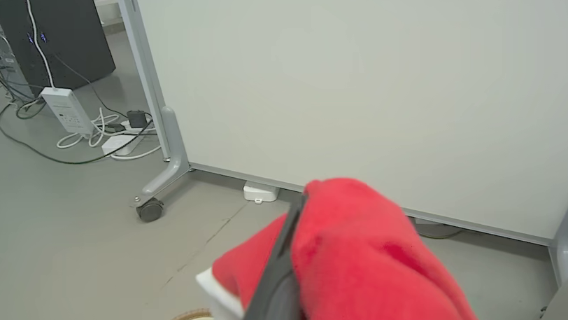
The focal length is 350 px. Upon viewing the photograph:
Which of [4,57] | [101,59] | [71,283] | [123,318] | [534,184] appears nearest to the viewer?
[534,184]

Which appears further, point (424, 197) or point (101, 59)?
point (101, 59)

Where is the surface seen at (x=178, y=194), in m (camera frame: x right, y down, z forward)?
(-0.299, 0.099, 1.006)

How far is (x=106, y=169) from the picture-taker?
1159mm

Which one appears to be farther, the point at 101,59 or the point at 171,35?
the point at 101,59

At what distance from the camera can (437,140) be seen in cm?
64.1

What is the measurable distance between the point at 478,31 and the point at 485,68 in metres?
0.060

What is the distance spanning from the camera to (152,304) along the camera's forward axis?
0.687 m

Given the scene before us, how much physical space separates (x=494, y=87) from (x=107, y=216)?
96.0cm

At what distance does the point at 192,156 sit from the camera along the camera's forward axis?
99.1 centimetres

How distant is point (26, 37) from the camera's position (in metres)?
1.646

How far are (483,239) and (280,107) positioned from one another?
22.22 inches

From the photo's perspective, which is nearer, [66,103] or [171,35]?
[171,35]

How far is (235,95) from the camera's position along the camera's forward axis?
812 millimetres

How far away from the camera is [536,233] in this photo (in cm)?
63.6

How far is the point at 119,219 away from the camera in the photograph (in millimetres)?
931

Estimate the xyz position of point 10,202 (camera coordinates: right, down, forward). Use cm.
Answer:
(-79.8, 12.6, 104.7)

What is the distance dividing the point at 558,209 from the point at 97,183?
120.2cm

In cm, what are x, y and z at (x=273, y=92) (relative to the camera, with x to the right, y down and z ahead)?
(-2.1, -14.6, 75.9)

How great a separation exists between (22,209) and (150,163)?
36.2 cm

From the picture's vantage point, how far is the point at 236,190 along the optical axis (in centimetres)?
99.7

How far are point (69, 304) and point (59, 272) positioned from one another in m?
0.115

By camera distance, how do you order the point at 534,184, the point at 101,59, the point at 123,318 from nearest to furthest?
1. the point at 534,184
2. the point at 123,318
3. the point at 101,59
